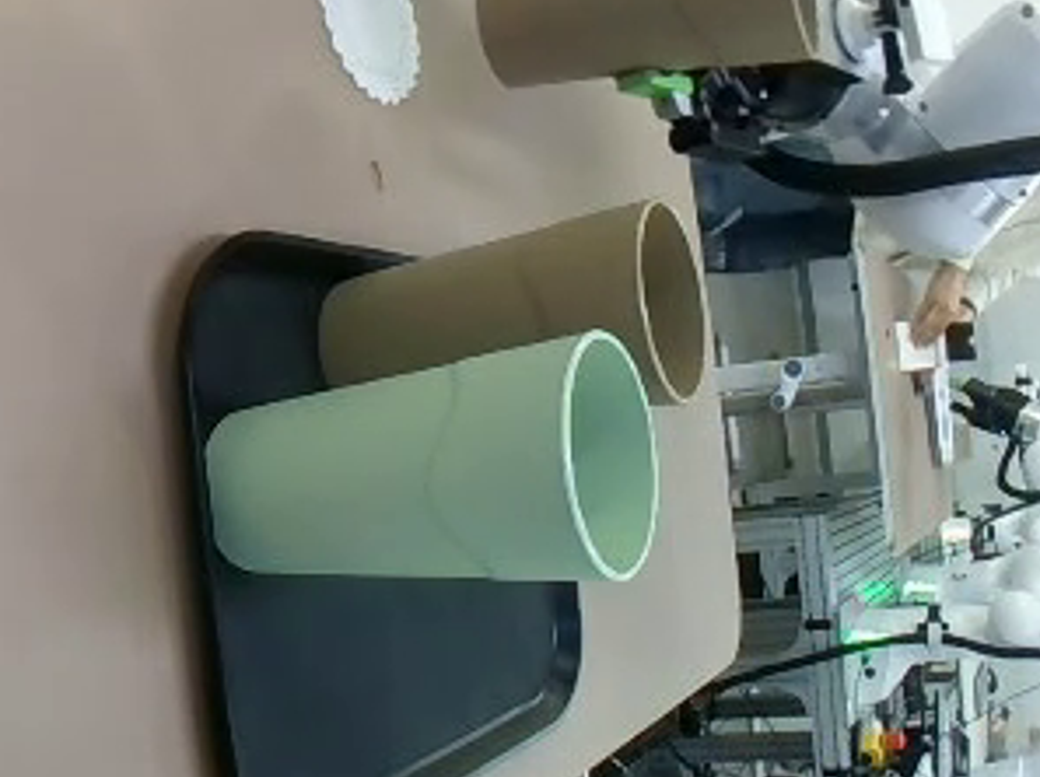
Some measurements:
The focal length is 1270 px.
[request] If the robot collected items in top-down order as shown in the photo, which of the tan cup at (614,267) or the pale mint green tumbler would be collected earlier?
[reply] the tan cup
[request] Compared with the tan cup, does the pale mint green tumbler have more room between it and the photo's bottom edge?
[reply] no
